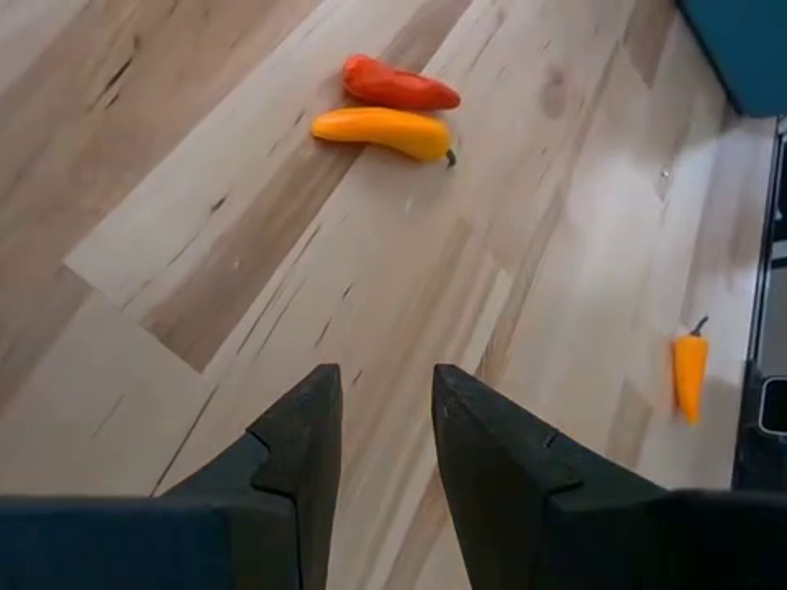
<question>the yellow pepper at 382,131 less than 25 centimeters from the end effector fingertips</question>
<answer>yes</answer>
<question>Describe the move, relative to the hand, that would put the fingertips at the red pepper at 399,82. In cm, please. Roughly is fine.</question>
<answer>right: 1 centimeter; up: 6 centimeters; forward: 11 centimeters</answer>
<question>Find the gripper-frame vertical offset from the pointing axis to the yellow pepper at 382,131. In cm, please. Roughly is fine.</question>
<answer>up: 5 centimeters</answer>
